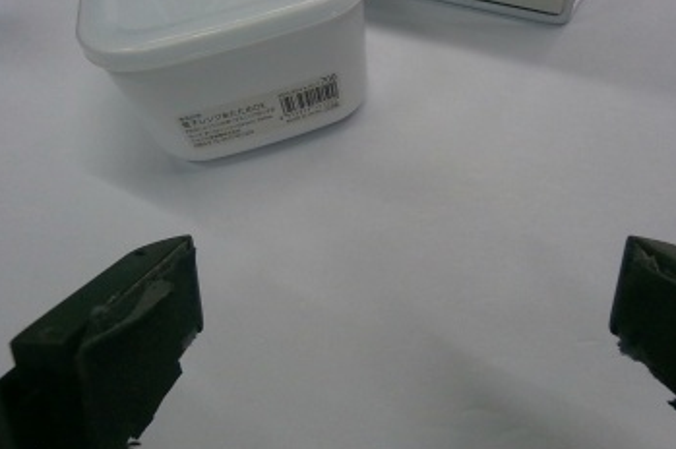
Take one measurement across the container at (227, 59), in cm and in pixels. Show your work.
Physical size ≈ 9.9 cm
Edge pixels: (111, 76), (365, 76)
Apparent size = 365 − 111 = 254 px
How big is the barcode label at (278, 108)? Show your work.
Physical size ≈ 6.7 cm
Edge pixels: (186, 135), (339, 92)
Apparent size = √((339 − 186)² + (135 − 92)²) = 159 px
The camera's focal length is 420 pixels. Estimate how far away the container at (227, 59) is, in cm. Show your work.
Depth = focal length × physical size / apparent size = 420 × 9.9 / 254 = 16.4 cm
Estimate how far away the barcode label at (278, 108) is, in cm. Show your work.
Depth = focal length × physical size / apparent size = 420 × 6.7 / 159 = 17.7 cm
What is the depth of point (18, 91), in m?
0.25
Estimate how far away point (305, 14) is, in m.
0.15
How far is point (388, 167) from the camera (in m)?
0.19
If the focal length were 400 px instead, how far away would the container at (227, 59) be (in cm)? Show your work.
Depth = focal length × physical size / apparent size = 400 × 9.9 / 254 = 15.6 cm
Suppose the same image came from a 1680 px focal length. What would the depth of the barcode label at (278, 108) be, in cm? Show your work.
Depth = focal length × physical size / apparent size = 1680 × 6.7 / 159 = 70.8 cm
